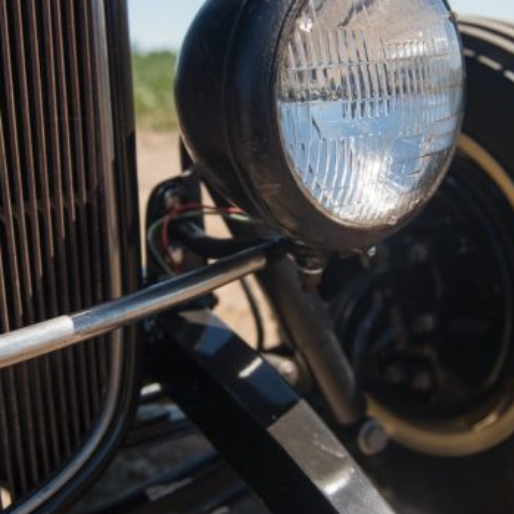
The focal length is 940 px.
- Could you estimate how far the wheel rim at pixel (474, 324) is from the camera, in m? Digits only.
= 1.178
